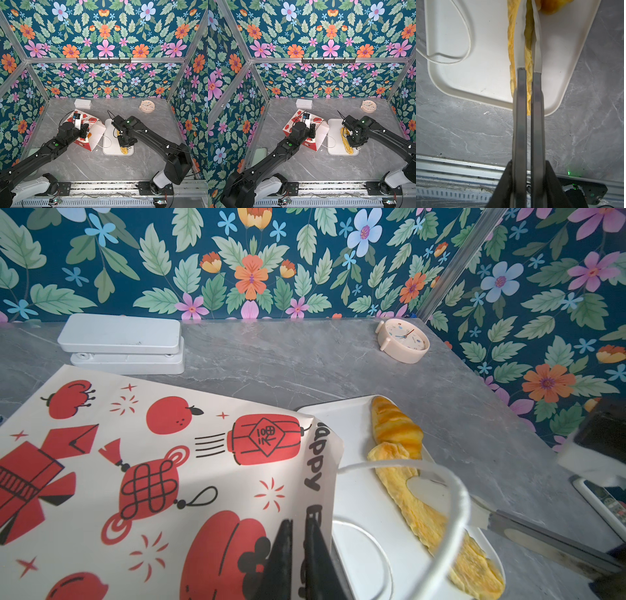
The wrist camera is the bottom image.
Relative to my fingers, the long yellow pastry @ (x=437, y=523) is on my right.
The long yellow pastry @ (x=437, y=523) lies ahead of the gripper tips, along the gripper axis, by five inches.
